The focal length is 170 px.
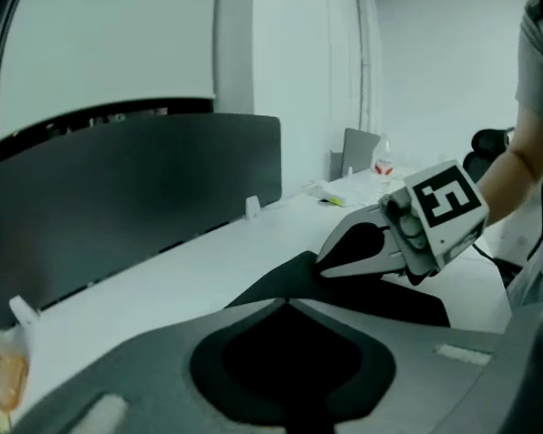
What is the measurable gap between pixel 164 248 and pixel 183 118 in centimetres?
26.4

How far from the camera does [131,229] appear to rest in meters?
0.25

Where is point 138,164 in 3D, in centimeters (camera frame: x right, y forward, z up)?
(-21.8, 23.0, 8.4)

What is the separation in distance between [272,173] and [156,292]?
1.236ft

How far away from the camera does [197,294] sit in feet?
0.75

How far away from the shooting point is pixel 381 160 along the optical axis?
397 millimetres

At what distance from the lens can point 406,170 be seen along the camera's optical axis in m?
1.04

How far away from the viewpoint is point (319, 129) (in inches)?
28.05

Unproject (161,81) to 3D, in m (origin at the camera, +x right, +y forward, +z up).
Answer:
(-0.339, 0.378, 0.408)

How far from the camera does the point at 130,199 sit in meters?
0.24

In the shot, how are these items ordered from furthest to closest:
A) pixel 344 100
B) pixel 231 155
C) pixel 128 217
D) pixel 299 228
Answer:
pixel 344 100
pixel 299 228
pixel 231 155
pixel 128 217

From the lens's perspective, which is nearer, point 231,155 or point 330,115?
point 231,155

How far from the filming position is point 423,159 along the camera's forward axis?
105.4 centimetres

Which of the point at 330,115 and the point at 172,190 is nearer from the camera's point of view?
the point at 172,190

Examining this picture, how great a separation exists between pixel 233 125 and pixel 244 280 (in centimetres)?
30.3

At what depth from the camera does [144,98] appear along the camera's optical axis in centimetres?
36.7

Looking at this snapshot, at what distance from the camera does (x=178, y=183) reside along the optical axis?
0.29 metres

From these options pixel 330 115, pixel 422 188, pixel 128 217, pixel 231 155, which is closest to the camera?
pixel 422 188

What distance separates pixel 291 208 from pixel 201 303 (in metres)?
0.35

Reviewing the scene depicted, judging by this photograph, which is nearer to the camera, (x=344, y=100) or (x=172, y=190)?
(x=172, y=190)

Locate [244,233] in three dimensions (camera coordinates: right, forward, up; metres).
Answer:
(-0.061, 0.377, -0.038)

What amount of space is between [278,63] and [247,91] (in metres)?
0.16

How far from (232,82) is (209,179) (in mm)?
369
